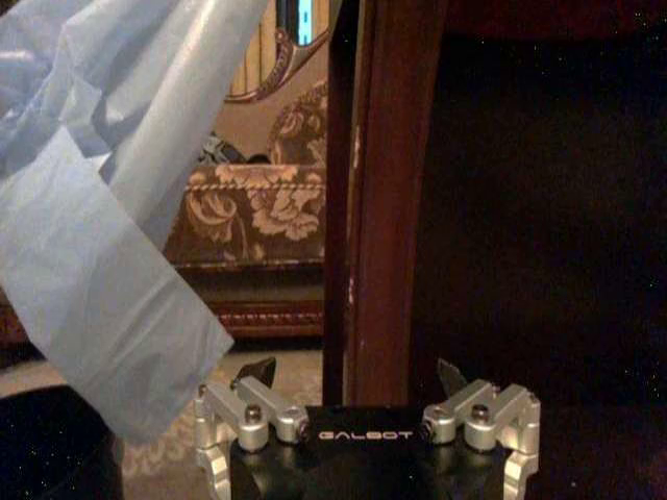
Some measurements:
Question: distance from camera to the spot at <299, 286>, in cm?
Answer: 108.1 centimetres

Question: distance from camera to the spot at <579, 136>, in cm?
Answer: 66.8 centimetres

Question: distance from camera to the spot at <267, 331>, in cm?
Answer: 107.8 centimetres

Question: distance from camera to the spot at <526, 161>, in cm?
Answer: 66.4 centimetres

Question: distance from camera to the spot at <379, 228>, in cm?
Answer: 33.5 centimetres

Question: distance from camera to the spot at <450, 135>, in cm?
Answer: 64.0 centimetres

